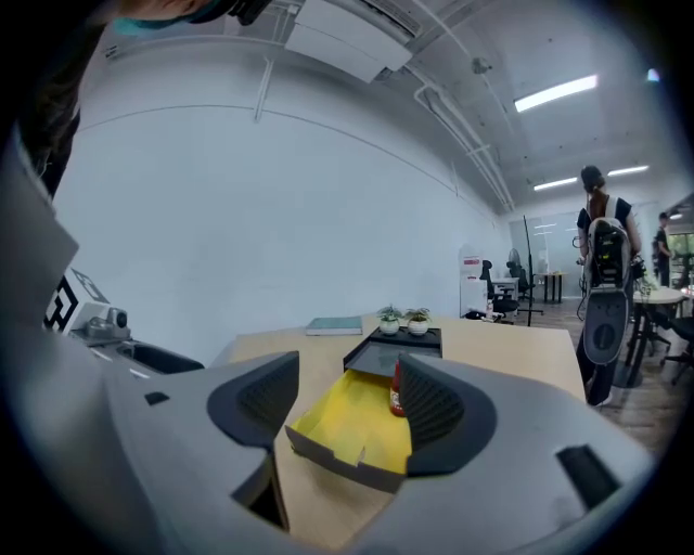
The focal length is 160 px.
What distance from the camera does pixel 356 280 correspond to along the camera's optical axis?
1080 mm

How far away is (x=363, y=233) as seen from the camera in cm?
113.7

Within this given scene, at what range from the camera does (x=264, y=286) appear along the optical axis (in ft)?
2.579

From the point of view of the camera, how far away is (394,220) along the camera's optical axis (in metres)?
1.312

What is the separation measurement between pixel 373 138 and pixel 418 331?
168.1cm

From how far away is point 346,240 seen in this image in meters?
1.058

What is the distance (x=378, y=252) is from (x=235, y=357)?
106.5cm

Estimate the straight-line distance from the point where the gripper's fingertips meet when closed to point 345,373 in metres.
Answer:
0.281

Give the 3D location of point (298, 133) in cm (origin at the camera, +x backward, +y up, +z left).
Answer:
(-90.9, 98.2, 33.9)

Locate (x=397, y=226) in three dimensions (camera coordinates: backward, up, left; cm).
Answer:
(-132.9, 41.2, -42.7)

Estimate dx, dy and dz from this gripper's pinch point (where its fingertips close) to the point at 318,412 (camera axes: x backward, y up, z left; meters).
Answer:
(-0.126, -0.188, 0.044)

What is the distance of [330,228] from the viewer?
1.000 meters

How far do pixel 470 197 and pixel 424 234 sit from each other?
82.29 inches

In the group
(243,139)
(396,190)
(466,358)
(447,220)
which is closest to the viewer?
(466,358)

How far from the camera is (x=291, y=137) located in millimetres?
880

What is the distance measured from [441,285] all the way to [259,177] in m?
1.916

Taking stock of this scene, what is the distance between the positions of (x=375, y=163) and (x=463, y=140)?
172.0 centimetres

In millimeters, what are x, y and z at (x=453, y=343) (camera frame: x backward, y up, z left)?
(-497, -246, -380)

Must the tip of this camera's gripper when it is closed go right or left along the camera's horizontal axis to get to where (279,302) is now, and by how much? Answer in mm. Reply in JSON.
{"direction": "left", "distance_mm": 353}

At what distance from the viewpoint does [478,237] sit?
254.8 cm

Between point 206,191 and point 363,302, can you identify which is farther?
point 363,302

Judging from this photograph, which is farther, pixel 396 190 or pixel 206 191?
pixel 396 190

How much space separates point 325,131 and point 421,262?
1.398 metres

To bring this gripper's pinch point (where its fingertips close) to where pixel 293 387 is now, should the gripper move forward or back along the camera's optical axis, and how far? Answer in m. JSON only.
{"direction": "back", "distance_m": 0.025}

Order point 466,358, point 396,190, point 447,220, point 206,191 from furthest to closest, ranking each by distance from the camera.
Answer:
point 447,220 → point 396,190 → point 206,191 → point 466,358

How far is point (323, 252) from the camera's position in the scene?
3.182 feet
